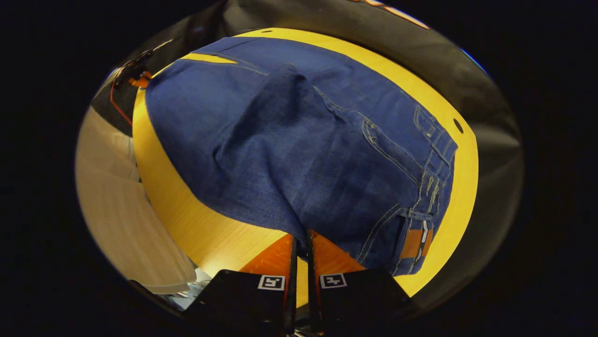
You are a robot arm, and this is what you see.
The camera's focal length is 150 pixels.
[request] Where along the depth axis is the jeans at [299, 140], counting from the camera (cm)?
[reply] 18.7 centimeters
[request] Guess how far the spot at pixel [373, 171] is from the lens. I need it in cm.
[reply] 18.4 centimeters
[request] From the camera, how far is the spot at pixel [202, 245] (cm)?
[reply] 17.0 centimeters
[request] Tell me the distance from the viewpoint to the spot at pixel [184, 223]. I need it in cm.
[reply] 17.2 centimeters
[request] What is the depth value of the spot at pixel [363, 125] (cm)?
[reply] 18.7 centimeters
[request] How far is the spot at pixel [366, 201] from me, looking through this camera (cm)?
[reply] 17.4 centimeters
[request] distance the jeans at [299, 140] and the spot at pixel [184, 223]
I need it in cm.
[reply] 20.8 centimeters
